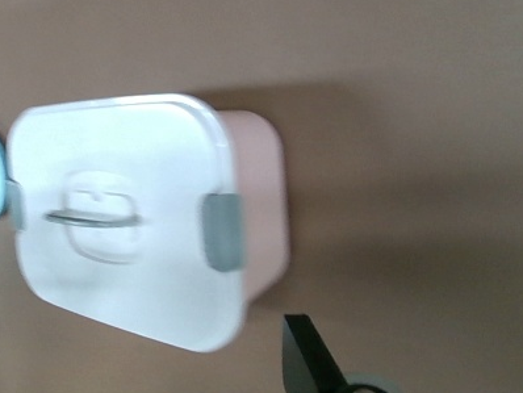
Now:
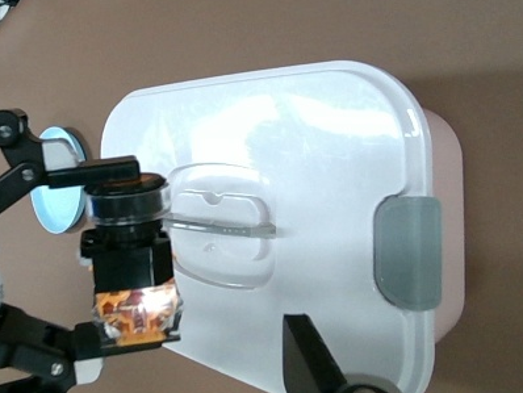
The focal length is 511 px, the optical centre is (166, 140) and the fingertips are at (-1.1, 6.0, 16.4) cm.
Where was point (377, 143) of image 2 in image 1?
[198, 158]
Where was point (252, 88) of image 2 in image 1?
[115, 113]
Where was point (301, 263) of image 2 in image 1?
[159, 243]
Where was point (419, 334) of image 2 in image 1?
[233, 288]
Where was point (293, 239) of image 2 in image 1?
[153, 226]
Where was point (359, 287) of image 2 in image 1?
[195, 258]
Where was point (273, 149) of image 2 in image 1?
[132, 159]
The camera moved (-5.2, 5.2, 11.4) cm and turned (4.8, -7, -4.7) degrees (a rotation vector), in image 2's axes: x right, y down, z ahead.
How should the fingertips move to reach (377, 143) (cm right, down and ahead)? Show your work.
In image 1: (198, 158)
Lens distortion: small
Without the rotation = (198, 158) rotated by (-4.8, 7, 4.7) degrees = (258, 207)
Parallax in x = 258 − 377 = -119 px
Pixels from centre = 258 − 166 = 92 px
Depth = (focal length × move right − pixels from centre × move ahead) / parallax = (511 × (-5.2) − 92 × 11.4) / (-119) = (-2657.2 − 1048.8) / (-119) = -3706 / (-119) = 31.1 cm
Right of the camera = (x − centre x) × depth / focal length = (377 − 166) × 31.1 / 511 = 12.8 cm
Down from the camera = (y − centre y) × depth / focal length = (143 − 140) × 31.1 / 511 = 0.2 cm
Offset = (right, down, depth) − fingertips = (12.8, 0.2, 31.1) − (-1.1, 6.0, 16.4) = (13.9, -5.8, 14.7) cm
Between the fingers? no
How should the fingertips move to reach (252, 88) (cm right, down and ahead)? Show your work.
In image 1: (115, 113)
Lens distortion: small
Without the rotation = (115, 113) rotated by (-4.8, 7, 4.7) degrees = (178, 154)
Parallax in x = 178 − 252 = -74 px
Pixels from centre = 178 − 166 = 12 px
Depth = (focal length × move right − pixels from centre × move ahead) / parallax = (511 × (-5.2) − 12 × 11.4) / (-74) = (-2657.2 − 136.8) / (-74) = -2794 / (-74) = 37.8 cm
Right of the camera = (x − centre x) × depth / focal length = (252 − 166) × 37.8 / 511 = 6.4 cm
Down from the camera = (y − centre y) × depth / focal length = (88 − 140) × 37.8 / 511 = -3.8 cm
Offset = (right, down, depth) − fingertips = (6.4, -3.8, 37.8) − (-1.1, 6.0, 16.4) = (7.5, -9.8, 21.4) cm
Between the fingers? no
